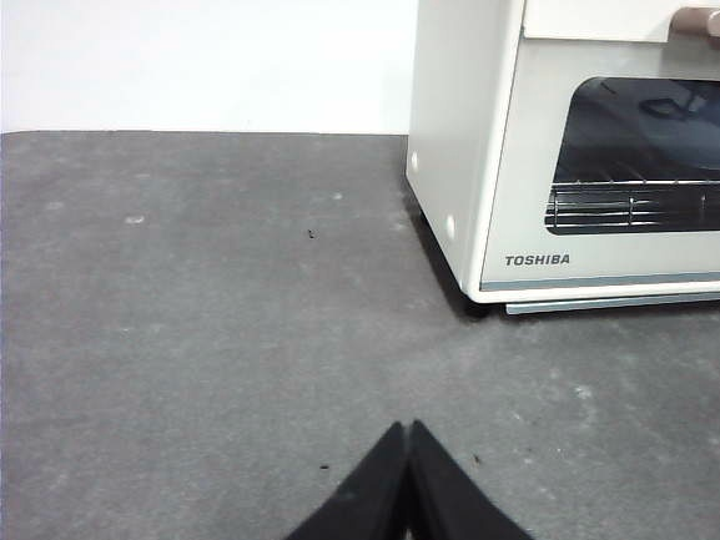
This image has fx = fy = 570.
The fingertips would draw even with the beige handle at pixel (719, 24) after a forward move of 6.9 inches.
In the wrist camera view, aligning the jaws with the beige handle at pixel (719, 24) takes a move of 5.4 inches to the right and 3.8 inches up.
